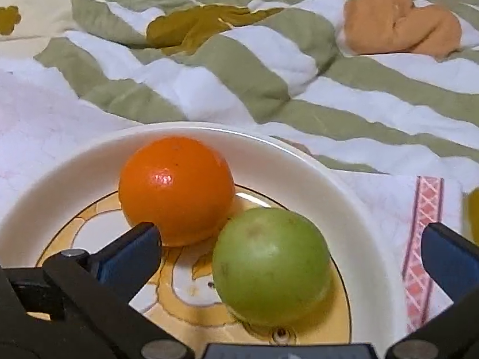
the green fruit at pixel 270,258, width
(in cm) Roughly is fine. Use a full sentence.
The green fruit at pixel 270,258 has a width of 5 cm.
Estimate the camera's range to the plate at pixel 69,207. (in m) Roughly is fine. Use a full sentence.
The distance between the lens and the plate at pixel 69,207 is 0.21 m.
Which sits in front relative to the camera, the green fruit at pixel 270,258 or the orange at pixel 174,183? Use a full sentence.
Of the orange at pixel 174,183 and the green fruit at pixel 270,258, the one nearer the lens is the green fruit.
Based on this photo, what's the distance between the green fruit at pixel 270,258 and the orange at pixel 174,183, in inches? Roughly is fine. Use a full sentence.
The estimated distance from the orange at pixel 174,183 to the green fruit at pixel 270,258 is 2 in.
